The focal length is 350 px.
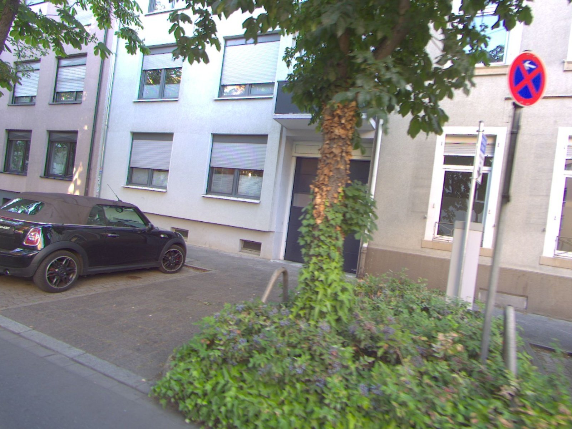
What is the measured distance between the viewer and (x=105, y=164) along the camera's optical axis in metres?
13.6

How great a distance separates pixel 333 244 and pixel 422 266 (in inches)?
228

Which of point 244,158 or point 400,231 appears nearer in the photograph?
point 400,231

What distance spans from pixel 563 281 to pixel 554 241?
0.79 m

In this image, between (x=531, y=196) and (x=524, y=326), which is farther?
(x=531, y=196)

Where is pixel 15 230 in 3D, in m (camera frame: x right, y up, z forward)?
(-3.92, -0.22, 5.32)

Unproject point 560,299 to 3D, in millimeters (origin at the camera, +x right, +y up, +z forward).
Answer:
(5614, -1670, 6911)

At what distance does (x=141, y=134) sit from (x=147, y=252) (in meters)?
7.30

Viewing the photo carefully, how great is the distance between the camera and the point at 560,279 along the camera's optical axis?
22.8ft

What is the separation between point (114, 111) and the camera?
1357 centimetres

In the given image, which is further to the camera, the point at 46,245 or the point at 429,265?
the point at 429,265

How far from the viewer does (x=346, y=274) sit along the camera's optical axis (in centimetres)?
327

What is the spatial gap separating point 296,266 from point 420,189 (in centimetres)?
380

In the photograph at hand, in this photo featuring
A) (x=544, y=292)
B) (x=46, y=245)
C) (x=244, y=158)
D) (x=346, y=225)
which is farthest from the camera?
(x=244, y=158)

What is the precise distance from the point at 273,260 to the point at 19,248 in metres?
6.23

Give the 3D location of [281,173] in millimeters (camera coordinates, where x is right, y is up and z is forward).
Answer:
(-107, 1135, 10249)

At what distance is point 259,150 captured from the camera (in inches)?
418

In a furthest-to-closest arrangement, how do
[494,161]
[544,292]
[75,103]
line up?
1. [75,103]
2. [494,161]
3. [544,292]

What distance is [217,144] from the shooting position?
37.3 ft

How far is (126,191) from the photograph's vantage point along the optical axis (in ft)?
42.6

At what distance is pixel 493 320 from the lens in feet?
20.3

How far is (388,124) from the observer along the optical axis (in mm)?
2390

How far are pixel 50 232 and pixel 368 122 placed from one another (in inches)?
198
